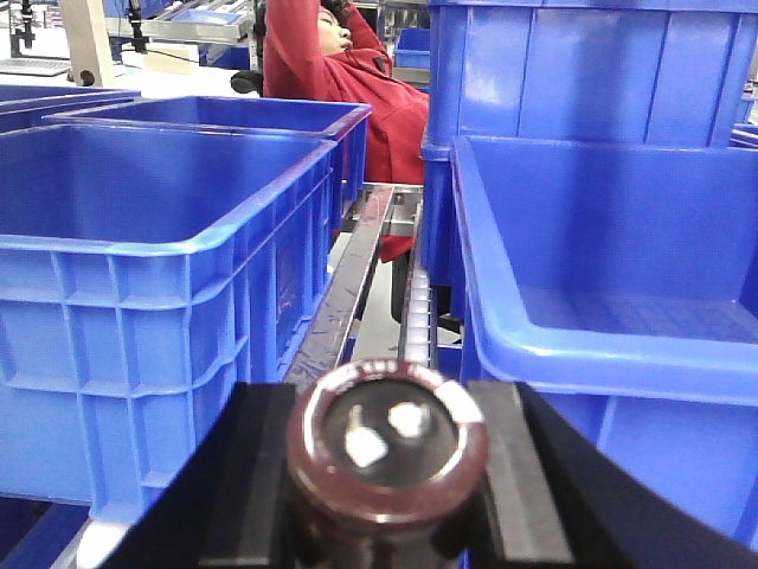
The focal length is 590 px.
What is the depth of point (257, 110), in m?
1.068
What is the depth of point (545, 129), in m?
0.635
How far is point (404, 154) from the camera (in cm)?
123.1
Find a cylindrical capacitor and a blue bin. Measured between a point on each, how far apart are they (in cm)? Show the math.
Cylindrical capacitor: at (387, 435), depth ≈ 8.5 cm
Blue bin: at (164, 251), depth ≈ 27.0 cm
Offset in the image plane ≈ 10.4 cm
Depth offset = 27.0 - 8.5 = 18.5 cm
Total distance = √(offset in the image plane² + depth offset²) = √(10.4² + 18.5²) = 21.2 cm
